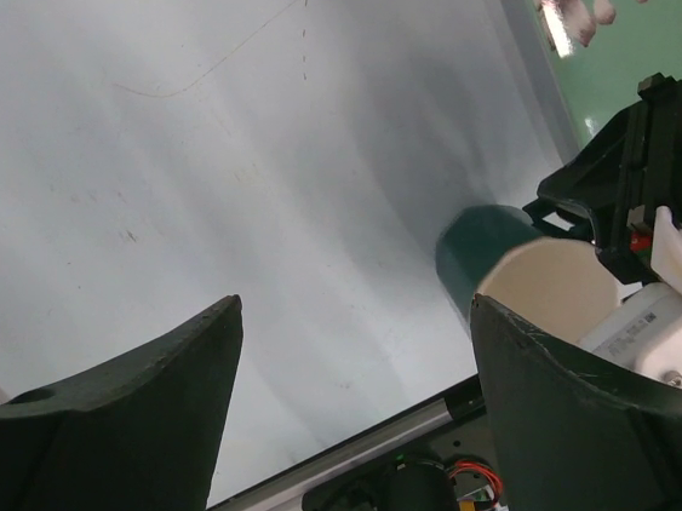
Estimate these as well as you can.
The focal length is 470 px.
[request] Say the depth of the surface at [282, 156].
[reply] 335 mm
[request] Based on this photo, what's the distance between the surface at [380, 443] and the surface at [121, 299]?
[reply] 245 mm
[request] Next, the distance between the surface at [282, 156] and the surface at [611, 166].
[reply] 207 mm
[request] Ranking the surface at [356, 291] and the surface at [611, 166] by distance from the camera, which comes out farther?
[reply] the surface at [356, 291]
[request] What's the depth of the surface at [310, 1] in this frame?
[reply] 302 mm
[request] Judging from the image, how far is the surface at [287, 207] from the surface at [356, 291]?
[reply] 83 mm
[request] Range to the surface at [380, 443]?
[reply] 411 mm
